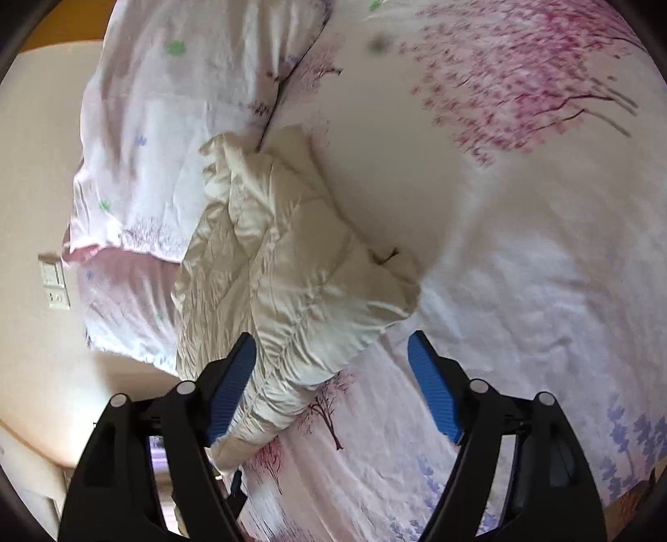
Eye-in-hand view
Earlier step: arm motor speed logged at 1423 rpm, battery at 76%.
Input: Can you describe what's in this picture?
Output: A black gripper with blue pads is held over a cream quilted garment lying on a bed with tree-patterned bedding and matching pillows.
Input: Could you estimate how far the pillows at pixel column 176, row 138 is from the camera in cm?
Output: Around 26.1cm.
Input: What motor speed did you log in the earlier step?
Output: The logged arm motor speed was 1423 rpm.
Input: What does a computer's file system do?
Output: It organizes how files are stored, named and found on a storage device.
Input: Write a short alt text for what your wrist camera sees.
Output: Gripper above a puffy garment on a bed
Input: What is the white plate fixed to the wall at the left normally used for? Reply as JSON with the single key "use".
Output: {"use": "controlling lights or supplying electrical power"}
